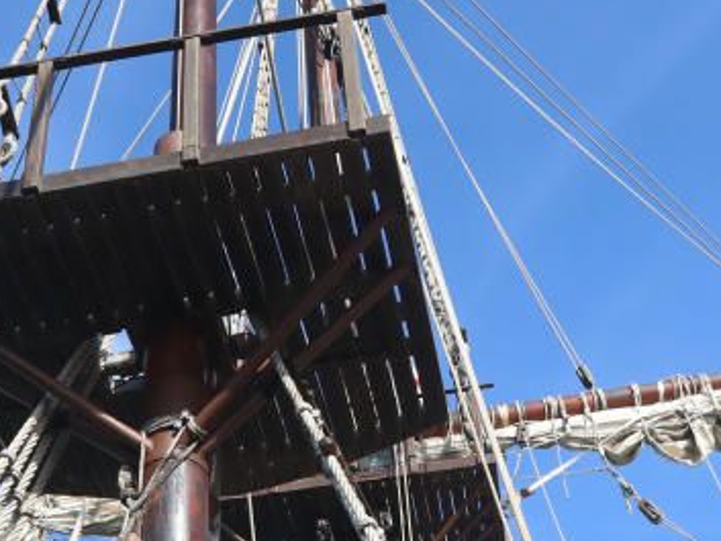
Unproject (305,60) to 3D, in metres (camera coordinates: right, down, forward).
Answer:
(-0.51, -1.94, 13.68)

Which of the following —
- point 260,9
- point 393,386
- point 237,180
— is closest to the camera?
point 237,180

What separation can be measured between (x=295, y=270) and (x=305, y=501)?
734 centimetres

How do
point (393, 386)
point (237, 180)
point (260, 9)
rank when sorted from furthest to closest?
point (260, 9) > point (393, 386) > point (237, 180)

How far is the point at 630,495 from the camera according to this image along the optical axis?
682 inches

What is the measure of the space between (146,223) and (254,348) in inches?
45.6

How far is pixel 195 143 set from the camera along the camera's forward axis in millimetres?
8121

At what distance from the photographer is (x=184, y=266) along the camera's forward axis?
8.91 metres

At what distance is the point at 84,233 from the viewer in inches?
337

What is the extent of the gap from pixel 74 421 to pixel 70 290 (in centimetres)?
83

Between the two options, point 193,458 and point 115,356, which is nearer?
point 193,458

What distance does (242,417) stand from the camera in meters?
9.07

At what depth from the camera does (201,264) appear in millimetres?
8861

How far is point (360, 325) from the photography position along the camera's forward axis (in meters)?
9.33

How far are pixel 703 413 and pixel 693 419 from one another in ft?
0.55

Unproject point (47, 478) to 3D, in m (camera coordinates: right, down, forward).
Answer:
(-1.97, 1.31, 9.45)

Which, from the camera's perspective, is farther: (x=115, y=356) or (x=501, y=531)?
(x=501, y=531)

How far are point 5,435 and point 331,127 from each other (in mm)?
3521

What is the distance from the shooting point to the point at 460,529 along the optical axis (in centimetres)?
1573

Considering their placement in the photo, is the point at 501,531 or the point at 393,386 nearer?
the point at 393,386

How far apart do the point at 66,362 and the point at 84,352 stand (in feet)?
0.72

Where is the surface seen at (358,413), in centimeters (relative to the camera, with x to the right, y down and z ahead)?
(-2, 96, 1011)

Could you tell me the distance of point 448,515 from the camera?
15.7 meters
